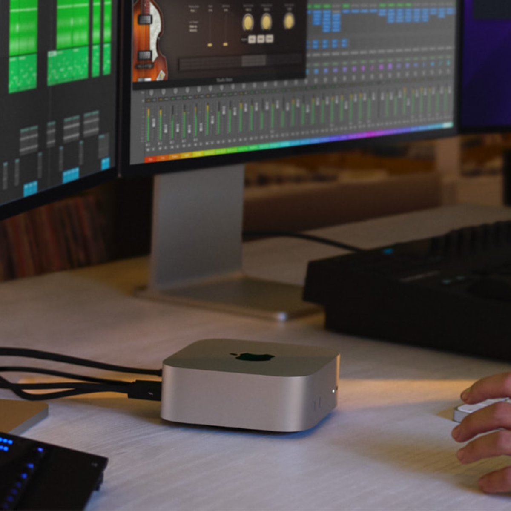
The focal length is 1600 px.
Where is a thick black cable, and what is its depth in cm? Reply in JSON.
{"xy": [301, 237], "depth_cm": 210.2}
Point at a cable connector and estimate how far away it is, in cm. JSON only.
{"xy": [145, 390], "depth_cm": 136.4}
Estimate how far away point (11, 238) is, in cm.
237.1
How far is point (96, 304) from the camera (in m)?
1.759
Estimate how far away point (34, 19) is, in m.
1.397
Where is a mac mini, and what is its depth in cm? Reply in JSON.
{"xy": [250, 385], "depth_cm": 131.1}
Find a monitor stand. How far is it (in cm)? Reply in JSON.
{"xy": [210, 248], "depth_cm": 184.2}
